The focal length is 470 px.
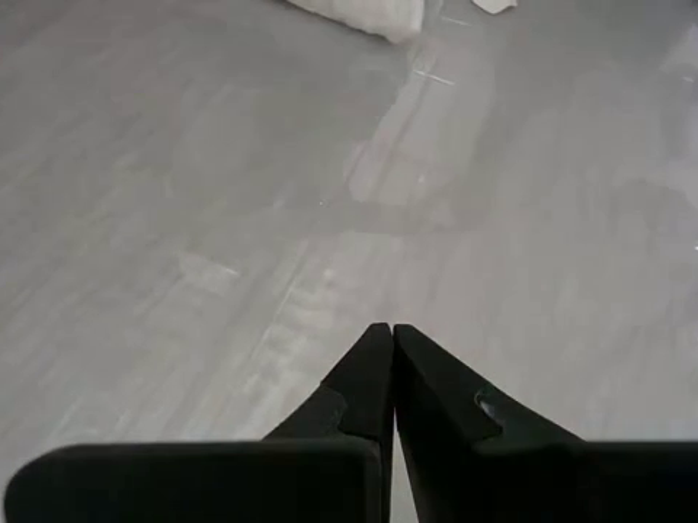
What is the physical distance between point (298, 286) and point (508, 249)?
0.10 meters

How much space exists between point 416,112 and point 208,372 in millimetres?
189

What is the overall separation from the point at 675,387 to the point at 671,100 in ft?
0.71

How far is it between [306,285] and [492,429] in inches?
5.93

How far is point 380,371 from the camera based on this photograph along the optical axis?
0.08 meters

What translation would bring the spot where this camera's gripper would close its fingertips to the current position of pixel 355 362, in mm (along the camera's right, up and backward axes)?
(-9, 2, 26)

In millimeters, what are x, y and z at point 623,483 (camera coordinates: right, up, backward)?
(21, -17, -36)

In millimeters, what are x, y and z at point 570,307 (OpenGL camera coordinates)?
(102, -21, -216)

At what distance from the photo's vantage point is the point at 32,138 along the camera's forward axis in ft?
0.76

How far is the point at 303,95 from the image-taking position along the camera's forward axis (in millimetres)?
275

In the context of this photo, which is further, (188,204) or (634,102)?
(634,102)

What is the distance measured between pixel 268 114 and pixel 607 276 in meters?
0.20

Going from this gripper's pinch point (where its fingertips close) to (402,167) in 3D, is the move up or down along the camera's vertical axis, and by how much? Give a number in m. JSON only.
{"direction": "up", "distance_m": 0.070}

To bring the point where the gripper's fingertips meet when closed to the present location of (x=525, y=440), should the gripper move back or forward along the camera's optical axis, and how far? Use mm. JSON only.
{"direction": "back", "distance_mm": 52}

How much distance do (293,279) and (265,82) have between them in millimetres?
137

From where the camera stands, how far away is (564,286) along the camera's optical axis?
222 mm

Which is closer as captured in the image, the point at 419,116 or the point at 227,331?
the point at 227,331

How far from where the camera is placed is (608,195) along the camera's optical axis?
0.854 ft

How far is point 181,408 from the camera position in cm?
17.1

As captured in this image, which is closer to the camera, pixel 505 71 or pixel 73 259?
pixel 73 259

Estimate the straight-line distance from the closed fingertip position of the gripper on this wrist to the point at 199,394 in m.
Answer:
0.10

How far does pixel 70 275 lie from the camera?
19.5 cm

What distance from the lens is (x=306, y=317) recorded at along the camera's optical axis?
7.77 inches

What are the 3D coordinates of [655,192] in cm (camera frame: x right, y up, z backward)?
(17.3, 3.9, -26.5)

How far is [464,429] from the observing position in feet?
0.20
